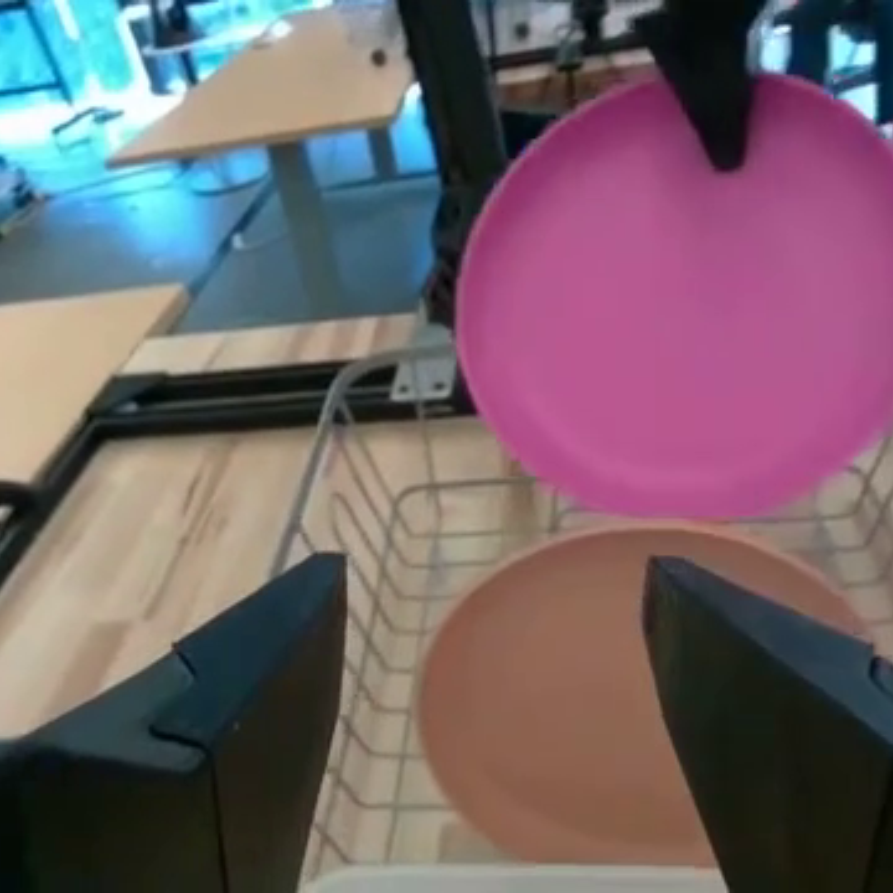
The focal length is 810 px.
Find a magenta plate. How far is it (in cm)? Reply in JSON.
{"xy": [703, 296], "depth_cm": 35.5}
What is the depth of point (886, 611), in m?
0.447
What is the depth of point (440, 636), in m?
0.324
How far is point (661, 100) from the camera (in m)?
0.346
